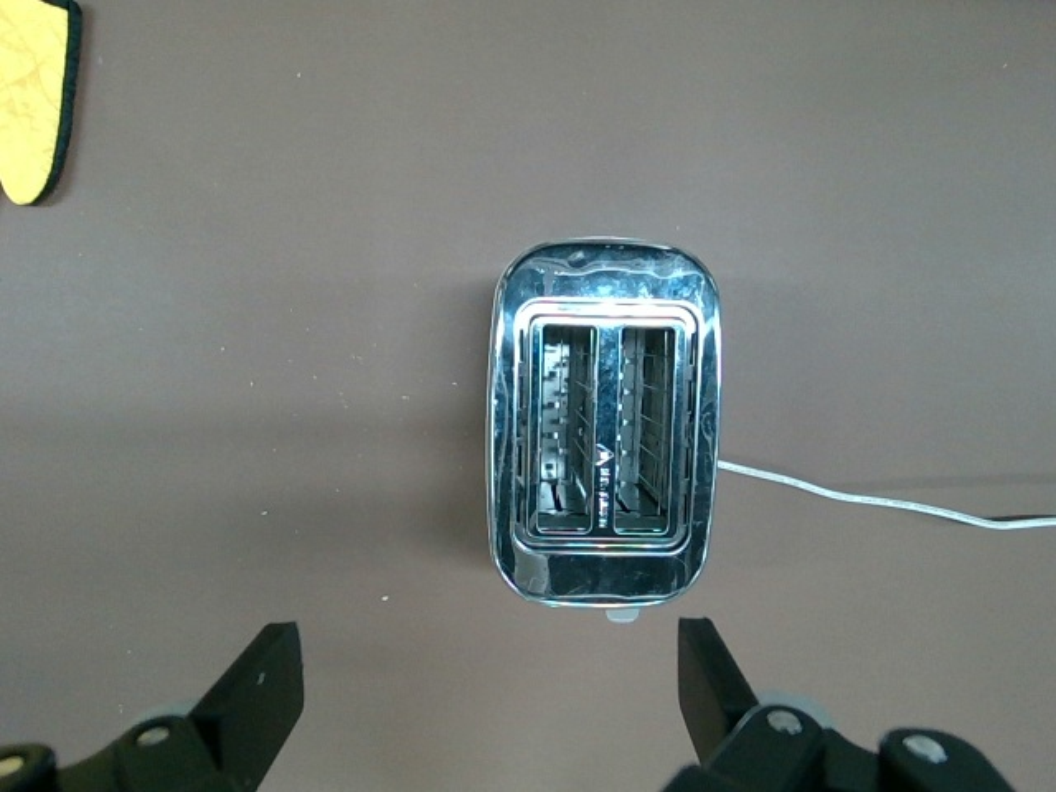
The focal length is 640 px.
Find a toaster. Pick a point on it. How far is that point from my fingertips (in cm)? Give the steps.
Where the fingertips would meet: at (489, 631), depth ≈ 16.4 cm
Toaster: at (604, 438), depth ≈ 42.6 cm
Forward = object depth - fingertip depth = 42.6 - 16.4 = 26.2 cm
Right of the fingertips ≈ 5.9 cm
Down from the fingertips ≈ -3.3 cm
Distance = sqrt(forward^2 + right^2 + down^2) = sqrt(26.2^2 + 5.9^2 + (-3.3)^2) = 27.1 cm
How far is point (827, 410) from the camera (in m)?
0.608
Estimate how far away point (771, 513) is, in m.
0.615
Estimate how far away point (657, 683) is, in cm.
62.9
